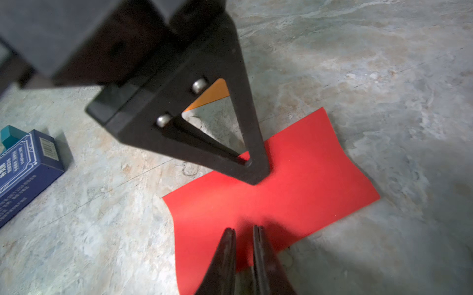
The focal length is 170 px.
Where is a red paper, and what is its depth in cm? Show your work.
Pixel: (314, 188)
Edges: (175, 245), (345, 155)
Apparent size = √((345 - 175)² + (245 - 155)²) = 192 px
True size ≈ 12.1 cm
Depth = focal length × true size / apparent size = 170 × 12.1 / 192 = 10.7 cm
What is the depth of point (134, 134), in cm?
6.8
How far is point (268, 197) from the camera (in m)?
0.10
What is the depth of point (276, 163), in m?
0.11
